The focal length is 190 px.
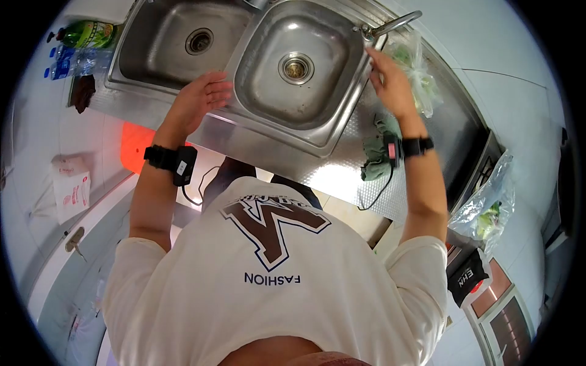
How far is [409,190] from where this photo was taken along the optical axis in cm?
30.2

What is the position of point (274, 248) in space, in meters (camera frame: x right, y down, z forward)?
(-0.016, 0.073, 0.224)

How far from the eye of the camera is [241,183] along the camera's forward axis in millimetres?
474

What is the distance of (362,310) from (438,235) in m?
0.20

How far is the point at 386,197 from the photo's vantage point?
0.54 metres

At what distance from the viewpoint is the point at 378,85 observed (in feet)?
0.94

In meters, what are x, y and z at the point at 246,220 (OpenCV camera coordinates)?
(-0.057, 0.043, 0.252)

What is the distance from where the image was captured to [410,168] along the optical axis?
29.5cm

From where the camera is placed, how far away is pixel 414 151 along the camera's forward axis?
28.0 cm

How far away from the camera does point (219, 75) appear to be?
299mm

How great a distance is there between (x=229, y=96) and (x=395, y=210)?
596mm

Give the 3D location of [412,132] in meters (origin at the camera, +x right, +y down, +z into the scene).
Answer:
(0.223, -0.102, 0.270)

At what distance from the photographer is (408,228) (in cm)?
28.9

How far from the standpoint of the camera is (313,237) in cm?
23.8
